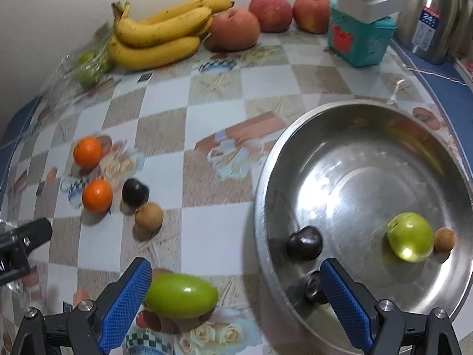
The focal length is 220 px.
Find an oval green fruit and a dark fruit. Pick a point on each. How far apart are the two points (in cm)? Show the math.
Oval green fruit: at (174, 294), depth ≈ 14.1 cm
Dark fruit: at (305, 243), depth ≈ 15.3 cm
Gap in the image plane ≈ 10.1 cm
Depth gap = 15.3 - 14.1 = 1.2 cm
Distance = √(gap in the image plane² + depth gap²) = √(10.1² + 1.2²) = 10.2 cm
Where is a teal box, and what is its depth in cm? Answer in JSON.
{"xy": [361, 43], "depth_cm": 19.4}
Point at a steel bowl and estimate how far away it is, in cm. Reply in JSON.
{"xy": [351, 165], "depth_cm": 18.7}
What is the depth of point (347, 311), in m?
0.074
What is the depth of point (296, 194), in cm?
18.2
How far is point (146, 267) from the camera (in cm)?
10.5
